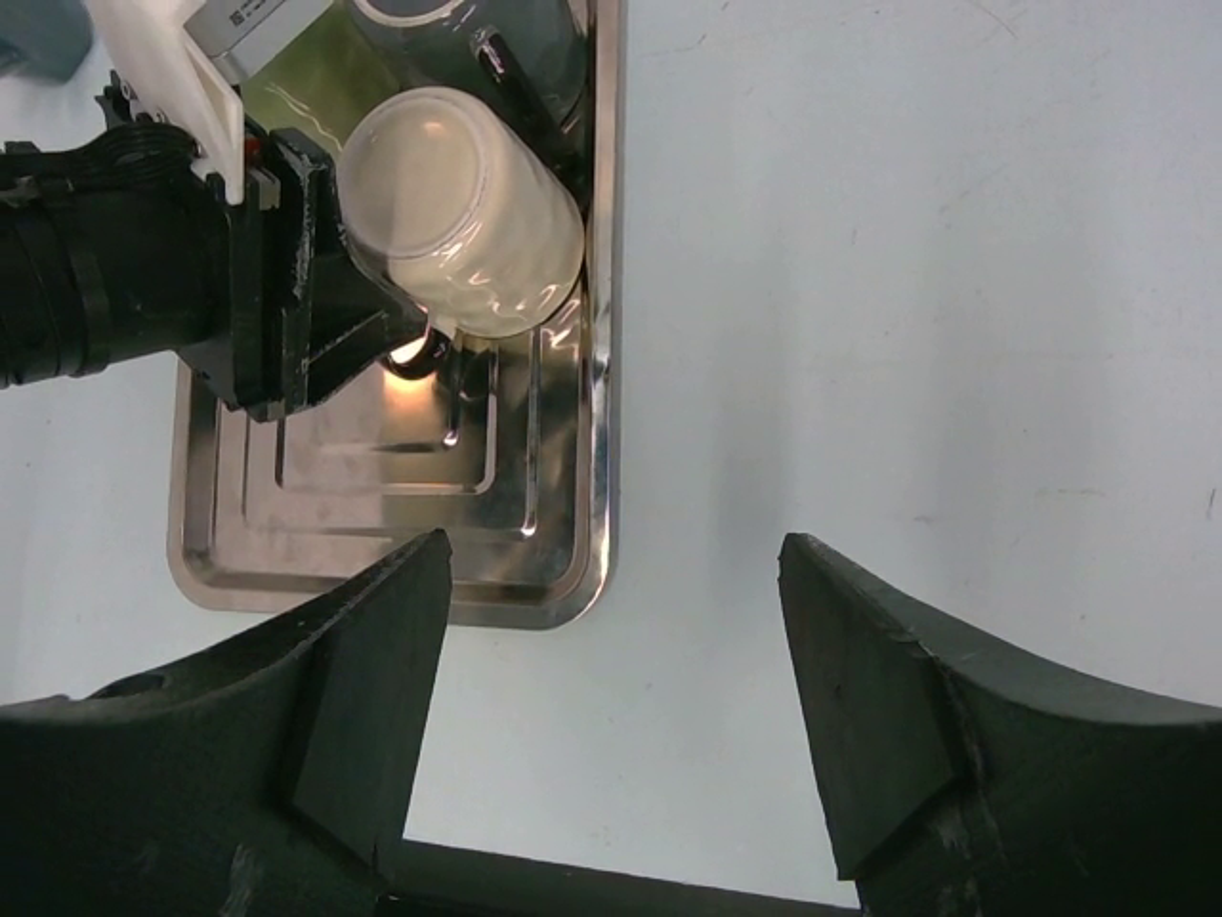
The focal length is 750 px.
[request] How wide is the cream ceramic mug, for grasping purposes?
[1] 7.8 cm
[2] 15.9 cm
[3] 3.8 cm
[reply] 1
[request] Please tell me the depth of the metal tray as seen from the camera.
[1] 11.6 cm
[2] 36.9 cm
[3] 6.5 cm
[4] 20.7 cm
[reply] 2
